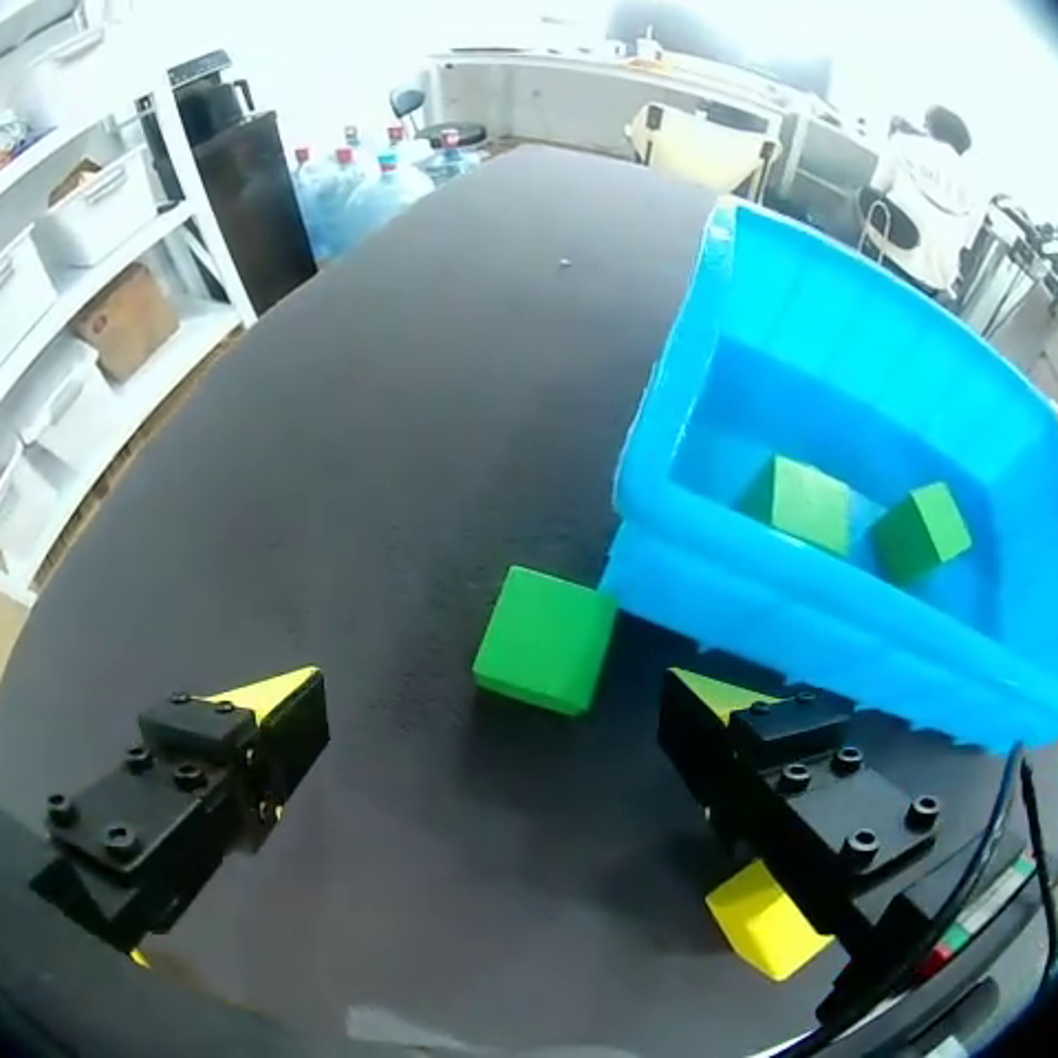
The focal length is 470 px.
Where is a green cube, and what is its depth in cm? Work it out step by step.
Position in the image: (543, 651)
Edge pixels: (489, 623), (602, 661)
Span in pixels = sqrt((602 - 489)^2 + (661 - 623)^2) = 119 px
Actual span: about 2.9 cm
Depth = focal length * actual span / span in pixels = 470 * 2.9 / 119 = 11.5 cm
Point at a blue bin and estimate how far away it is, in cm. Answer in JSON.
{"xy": [801, 353], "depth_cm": 18.1}
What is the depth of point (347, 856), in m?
0.10
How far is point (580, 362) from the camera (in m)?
0.20
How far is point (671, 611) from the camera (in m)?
0.12
